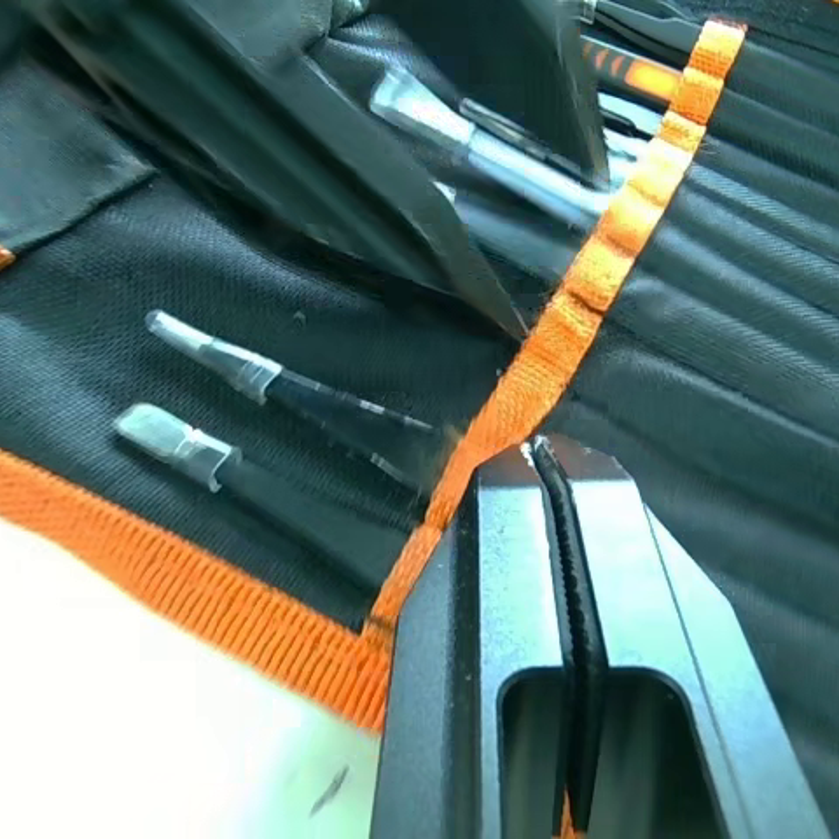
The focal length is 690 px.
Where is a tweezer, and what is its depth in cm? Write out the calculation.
Pixel: (401, 444)
Opposite edges: (164, 311), (438, 468)
Span in pixels = sqrt((438 - 164)^2 + (468 - 311)^2) = 316 px
Real span ≈ 5.2 cm
Depth = focal length * real span / span in pixels = 690 * 5.2 / 316 = 11.4 cm
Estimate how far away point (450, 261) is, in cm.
11.0
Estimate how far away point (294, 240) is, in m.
0.120
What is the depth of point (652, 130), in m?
0.147
